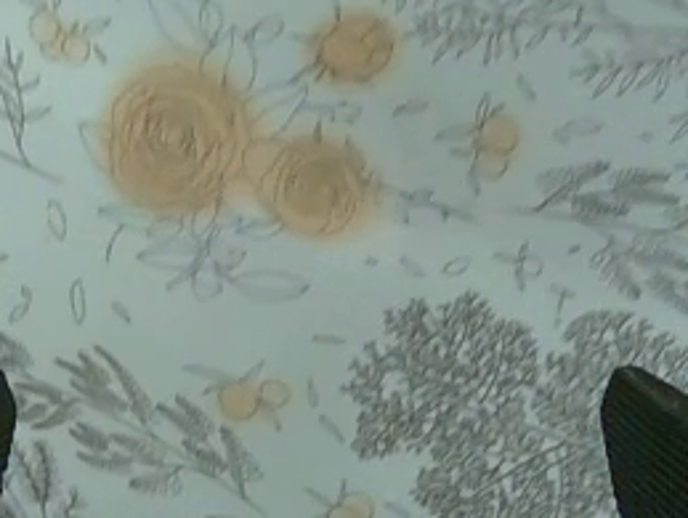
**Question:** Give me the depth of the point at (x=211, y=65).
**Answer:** The depth is 285 mm.

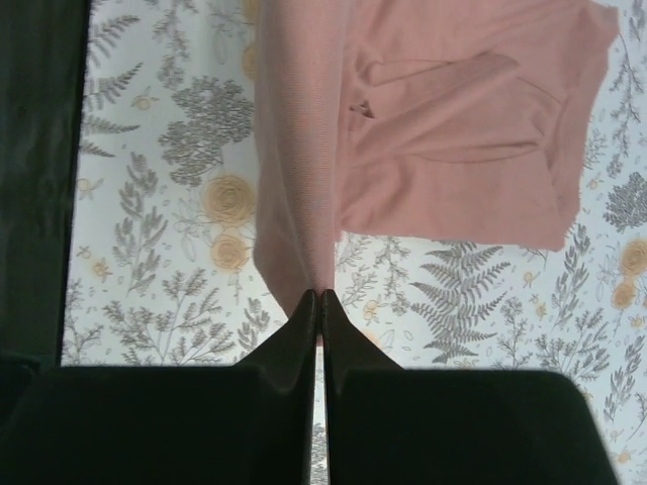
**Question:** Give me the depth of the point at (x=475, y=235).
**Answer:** The depth is 362 mm.

